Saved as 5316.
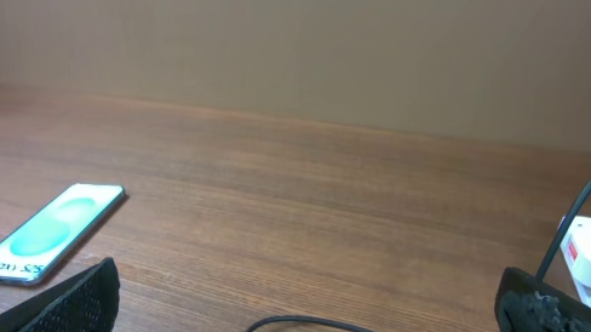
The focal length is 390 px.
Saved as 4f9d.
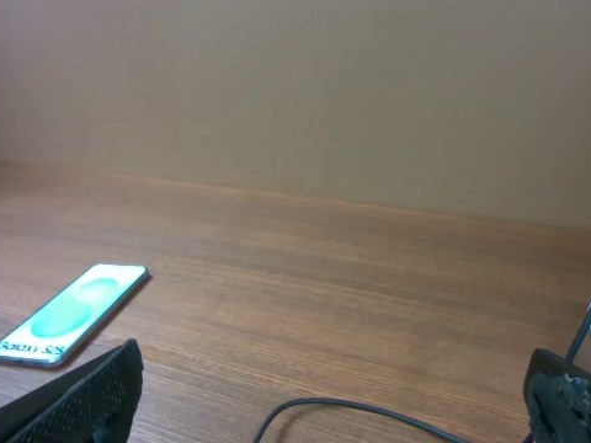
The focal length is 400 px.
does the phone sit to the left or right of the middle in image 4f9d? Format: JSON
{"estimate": "left"}
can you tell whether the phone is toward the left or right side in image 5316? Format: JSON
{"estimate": "left"}
